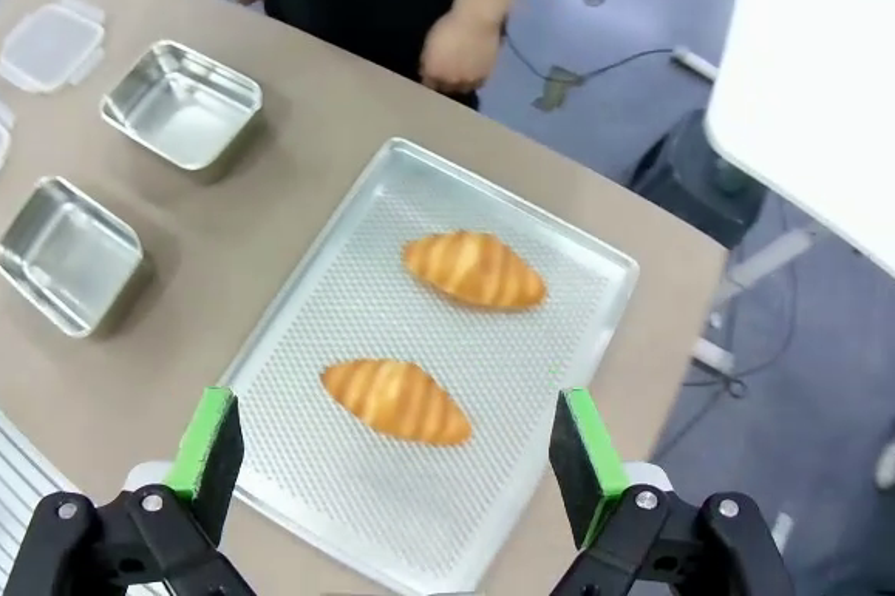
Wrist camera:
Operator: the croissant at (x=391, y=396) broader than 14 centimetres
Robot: No
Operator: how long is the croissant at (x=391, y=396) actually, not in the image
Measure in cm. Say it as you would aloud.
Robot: Thirteen centimetres
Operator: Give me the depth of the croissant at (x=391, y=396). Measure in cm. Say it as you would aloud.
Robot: Forty-seven centimetres
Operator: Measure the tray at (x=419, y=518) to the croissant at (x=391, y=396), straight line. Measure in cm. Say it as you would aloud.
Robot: Thirteen centimetres
